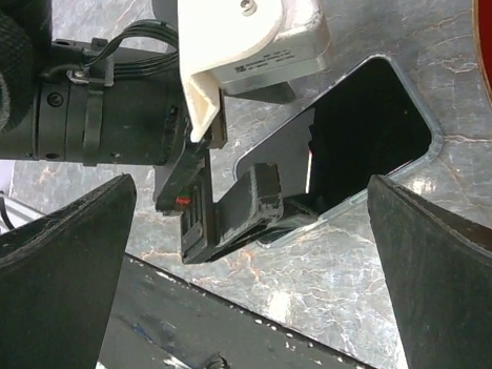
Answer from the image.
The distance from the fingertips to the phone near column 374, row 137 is 0.123m.
